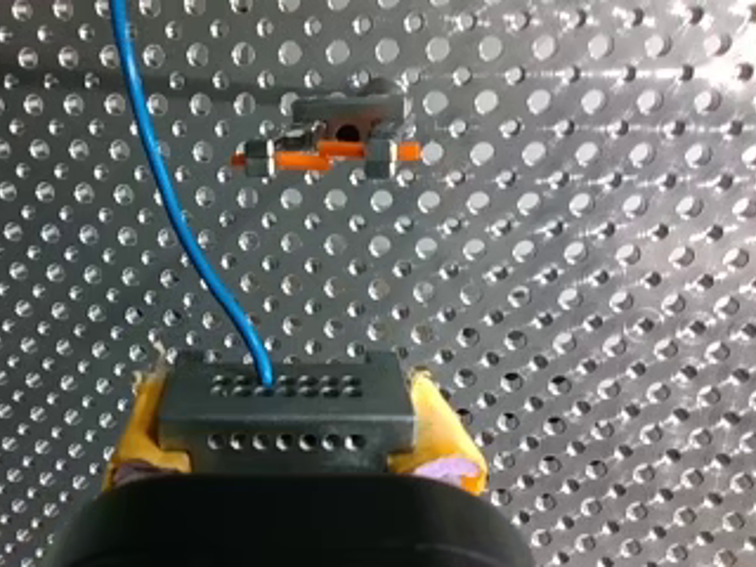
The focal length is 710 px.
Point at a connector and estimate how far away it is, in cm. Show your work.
Pixel: (287, 400)
Edge pixels: (157, 411), (412, 414)
Size in pixels = √((412 - 157)² + (414 - 411)²) = 255 px
True size ≈ 4.4 cm
Depth = focal length · true size / size in pixels = 710 · 4.4 / 255 = 12.3 cm
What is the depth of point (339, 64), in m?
0.293
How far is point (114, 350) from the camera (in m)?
0.362
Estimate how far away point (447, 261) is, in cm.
31.0
